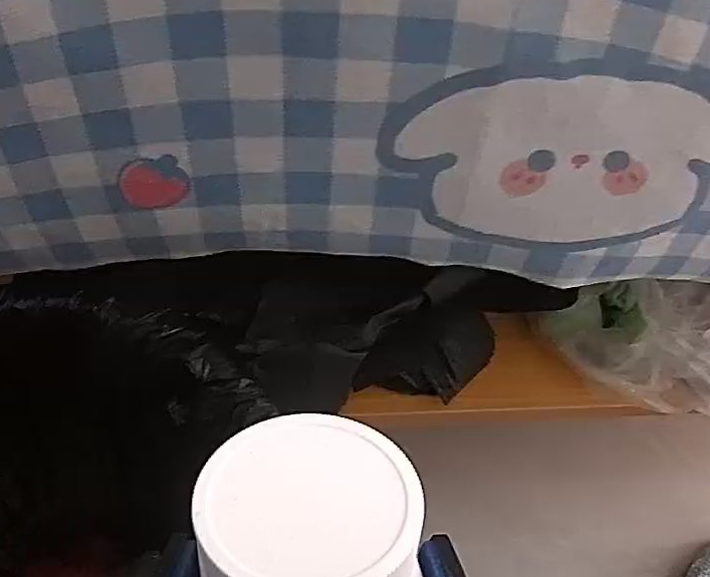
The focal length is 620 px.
The distance from the camera to pixel 80,344 is 0.273 metres.
In the depth comparison of pixel 355,528 and pixel 452,501, the closer one is pixel 355,528.
The straight-line distance between pixel 671,479 and pixel 376,459 is 0.510 metres.
Given pixel 375,546 and pixel 444,318, the farther one from the lens is pixel 444,318.
In terms of distance to the camera, between pixel 671,479 and pixel 376,459 the larger belongs to pixel 671,479.
